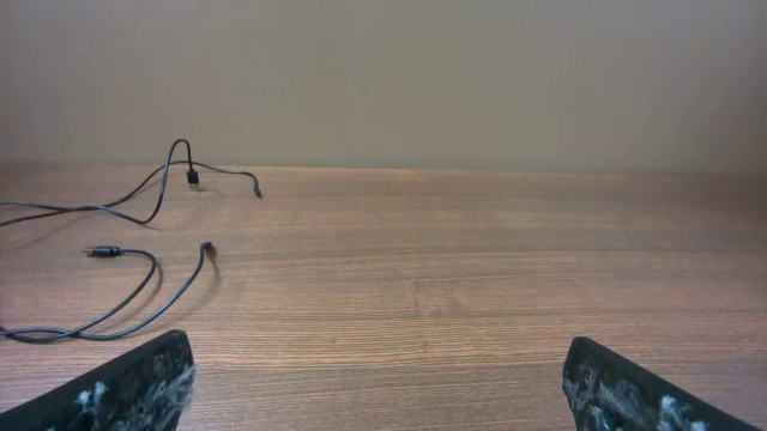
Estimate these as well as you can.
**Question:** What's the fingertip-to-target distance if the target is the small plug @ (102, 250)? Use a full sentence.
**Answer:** Measured at the fingertips, my distance to the small plug @ (102, 250) is 414 millimeters.

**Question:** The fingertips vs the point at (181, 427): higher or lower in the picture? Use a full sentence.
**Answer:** In the picture, the fingertips appear higher than the point at (181, 427).

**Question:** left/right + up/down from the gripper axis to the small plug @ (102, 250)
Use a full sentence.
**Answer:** The in-plane displacement from the gripper axis to the small plug @ (102, 250) amounts to 288 millimeters to the left and 133 millimeters down.

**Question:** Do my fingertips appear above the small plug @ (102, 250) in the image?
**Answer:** No.

